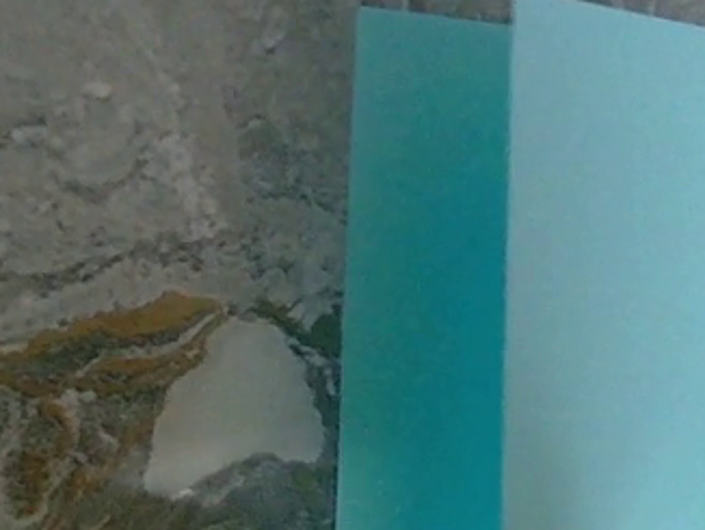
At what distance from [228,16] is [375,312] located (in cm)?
3.3

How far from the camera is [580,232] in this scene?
3.59 inches

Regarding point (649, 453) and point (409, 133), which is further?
point (649, 453)

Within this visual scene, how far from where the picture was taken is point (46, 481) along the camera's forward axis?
0.078 m

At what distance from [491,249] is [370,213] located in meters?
0.014

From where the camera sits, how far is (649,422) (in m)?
0.108

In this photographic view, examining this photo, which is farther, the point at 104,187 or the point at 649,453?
the point at 649,453

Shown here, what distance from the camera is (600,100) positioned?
0.297 feet

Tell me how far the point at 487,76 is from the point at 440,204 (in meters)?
0.013

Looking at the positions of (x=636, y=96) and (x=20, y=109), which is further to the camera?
(x=636, y=96)

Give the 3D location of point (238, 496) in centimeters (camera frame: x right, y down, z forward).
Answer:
(-1.2, 2.5, 9.2)

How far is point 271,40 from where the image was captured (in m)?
0.082

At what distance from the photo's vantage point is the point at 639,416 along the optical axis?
0.106m

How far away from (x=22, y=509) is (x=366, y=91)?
0.165 ft

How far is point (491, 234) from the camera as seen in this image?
0.276 feet

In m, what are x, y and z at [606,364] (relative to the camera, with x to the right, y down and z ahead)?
(0.030, 0.012, 0.098)

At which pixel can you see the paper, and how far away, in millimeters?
(591, 401), 97 millimeters

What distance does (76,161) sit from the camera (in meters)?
0.073
